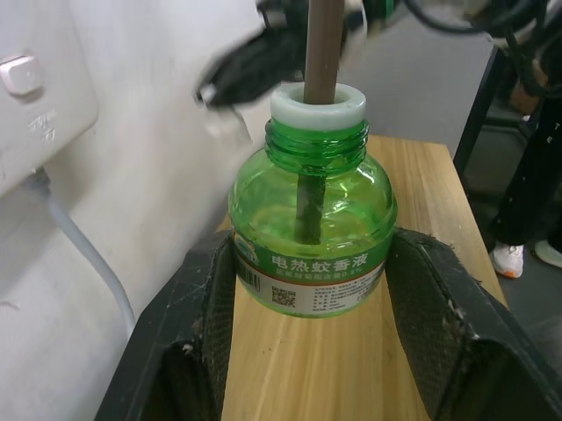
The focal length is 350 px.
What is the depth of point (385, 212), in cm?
8.1
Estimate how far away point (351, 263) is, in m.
0.077
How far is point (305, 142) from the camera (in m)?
0.072
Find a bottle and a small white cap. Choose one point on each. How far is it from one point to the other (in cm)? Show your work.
Bottle: at (320, 276), depth ≈ 7.7 cm
Small white cap: at (342, 114), depth ≈ 6.9 cm
Gap in the image plane ≈ 3.4 cm
Depth gap = 7.7 − 6.9 = 0.8 cm
Distance = √(gap in the image plane² + depth gap²) = √(3.4² + 0.8²) = 3.5 cm
